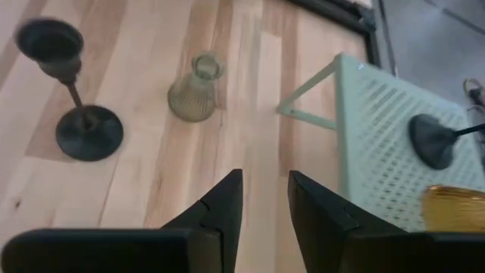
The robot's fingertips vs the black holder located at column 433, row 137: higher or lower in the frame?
In the frame, the robot's fingertips appear lower than the black holder located at column 433, row 137.
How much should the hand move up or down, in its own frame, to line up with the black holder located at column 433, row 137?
The up/down offset of the black holder located at column 433, row 137 from the tool axis, in the tool frame, is 4 cm down.
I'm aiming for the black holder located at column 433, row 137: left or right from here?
In the photo, the black holder located at column 433, row 137 is found to the right of the gripper.
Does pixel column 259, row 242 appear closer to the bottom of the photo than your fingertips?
Yes.
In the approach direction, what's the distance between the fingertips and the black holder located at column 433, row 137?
The approach-axis offset between the TCP and the black holder located at column 433, row 137 is 16 cm.
